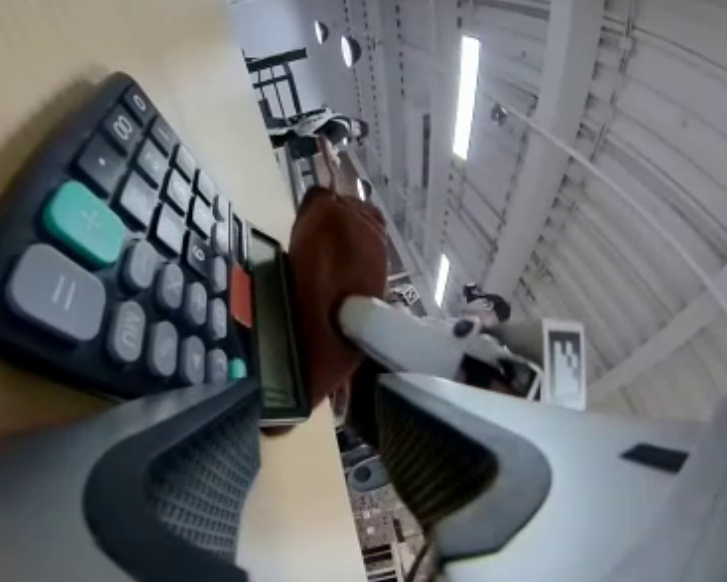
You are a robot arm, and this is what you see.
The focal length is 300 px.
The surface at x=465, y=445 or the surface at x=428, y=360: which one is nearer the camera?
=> The surface at x=465, y=445
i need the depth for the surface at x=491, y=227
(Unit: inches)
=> About 143.8 in
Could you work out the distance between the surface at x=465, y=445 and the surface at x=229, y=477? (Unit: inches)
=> About 3.2 in
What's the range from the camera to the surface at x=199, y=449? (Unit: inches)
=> About 3.0 in
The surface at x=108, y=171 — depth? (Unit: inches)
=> About 2.5 in
